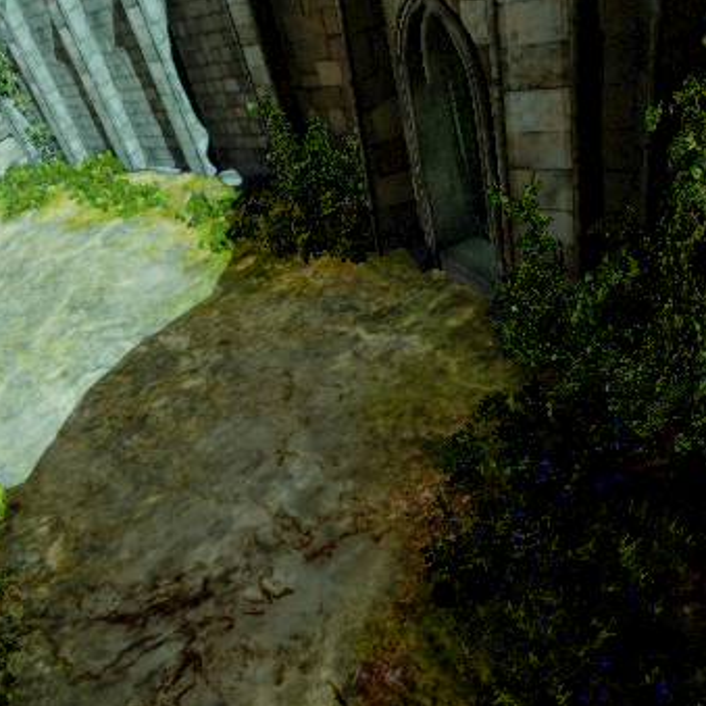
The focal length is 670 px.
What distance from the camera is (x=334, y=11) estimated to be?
1245 centimetres

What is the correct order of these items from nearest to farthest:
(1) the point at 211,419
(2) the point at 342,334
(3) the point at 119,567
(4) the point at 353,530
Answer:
(4) the point at 353,530
(3) the point at 119,567
(1) the point at 211,419
(2) the point at 342,334

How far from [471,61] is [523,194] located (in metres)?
1.68

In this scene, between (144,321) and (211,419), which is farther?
(144,321)

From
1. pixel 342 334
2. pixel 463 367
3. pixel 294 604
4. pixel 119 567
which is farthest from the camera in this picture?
pixel 342 334

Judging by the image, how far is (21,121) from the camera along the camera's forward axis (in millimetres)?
23794

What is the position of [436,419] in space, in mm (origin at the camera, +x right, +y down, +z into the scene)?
(993, 852, 8322)

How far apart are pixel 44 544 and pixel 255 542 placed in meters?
3.04

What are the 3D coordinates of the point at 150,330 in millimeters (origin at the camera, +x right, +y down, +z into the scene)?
(-3846, -405, 12351)

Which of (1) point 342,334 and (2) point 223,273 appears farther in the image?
(2) point 223,273

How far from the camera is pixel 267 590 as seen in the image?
23.0 ft

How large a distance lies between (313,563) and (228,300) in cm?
646

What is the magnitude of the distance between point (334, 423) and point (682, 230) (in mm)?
4436

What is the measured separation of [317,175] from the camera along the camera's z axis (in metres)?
14.5

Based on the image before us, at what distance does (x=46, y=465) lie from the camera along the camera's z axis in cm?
984

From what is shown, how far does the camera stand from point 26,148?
948 inches

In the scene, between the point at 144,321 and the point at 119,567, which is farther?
the point at 144,321

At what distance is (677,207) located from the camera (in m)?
6.87

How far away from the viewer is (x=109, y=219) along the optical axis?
16.7 metres

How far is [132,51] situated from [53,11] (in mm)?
2583

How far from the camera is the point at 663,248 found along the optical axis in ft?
24.2

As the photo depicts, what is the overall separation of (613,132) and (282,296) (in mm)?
6098

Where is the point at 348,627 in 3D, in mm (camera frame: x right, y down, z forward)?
(-55, 2726, 6376)
